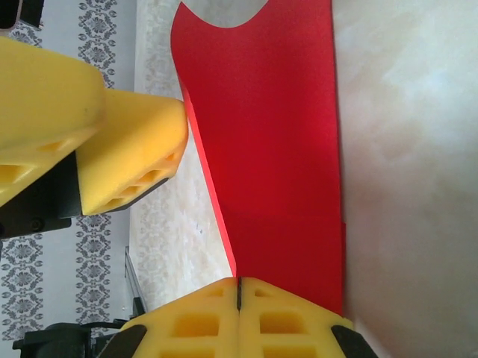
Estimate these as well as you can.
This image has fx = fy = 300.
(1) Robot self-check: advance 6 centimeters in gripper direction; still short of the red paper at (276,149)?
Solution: no
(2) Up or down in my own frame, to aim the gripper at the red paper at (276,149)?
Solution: up
